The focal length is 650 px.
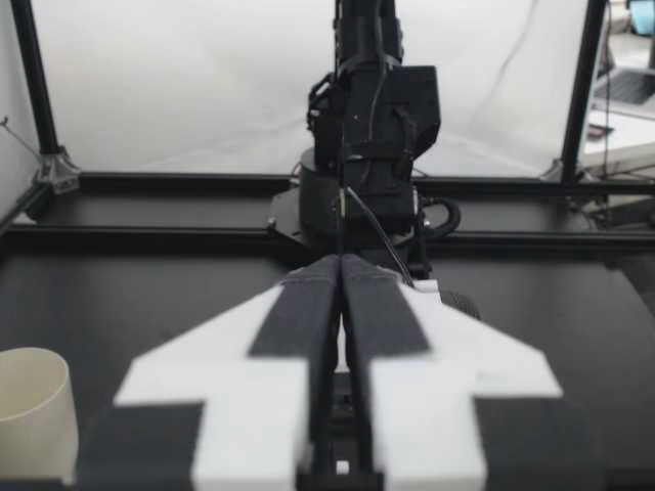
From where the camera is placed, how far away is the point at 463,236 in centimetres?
71.3

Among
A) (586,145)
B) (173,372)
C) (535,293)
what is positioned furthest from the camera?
(586,145)

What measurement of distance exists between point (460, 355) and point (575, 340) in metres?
0.541

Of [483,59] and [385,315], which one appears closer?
[385,315]

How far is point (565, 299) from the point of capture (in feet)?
2.063

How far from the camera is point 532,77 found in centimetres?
83.3

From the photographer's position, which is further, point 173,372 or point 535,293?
point 535,293

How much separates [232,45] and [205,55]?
1.41 inches

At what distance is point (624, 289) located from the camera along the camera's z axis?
645 millimetres

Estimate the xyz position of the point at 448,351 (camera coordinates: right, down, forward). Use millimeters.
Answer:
(11, 12, 71)

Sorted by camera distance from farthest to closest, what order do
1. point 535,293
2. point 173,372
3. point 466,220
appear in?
1. point 466,220
2. point 535,293
3. point 173,372

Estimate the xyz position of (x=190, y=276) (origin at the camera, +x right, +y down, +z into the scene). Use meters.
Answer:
(-0.155, 0.034, 0.643)

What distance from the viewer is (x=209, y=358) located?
0.069m

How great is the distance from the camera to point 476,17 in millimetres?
800

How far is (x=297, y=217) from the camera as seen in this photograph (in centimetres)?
71.4

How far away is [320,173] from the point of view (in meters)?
0.654

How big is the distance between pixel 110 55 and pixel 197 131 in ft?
0.439

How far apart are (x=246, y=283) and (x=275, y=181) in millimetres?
206

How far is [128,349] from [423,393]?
1.718ft

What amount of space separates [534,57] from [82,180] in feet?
1.907

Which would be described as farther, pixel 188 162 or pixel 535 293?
pixel 188 162

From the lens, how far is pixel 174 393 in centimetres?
6.2

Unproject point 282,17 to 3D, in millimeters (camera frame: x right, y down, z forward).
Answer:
(-77, -267, 777)
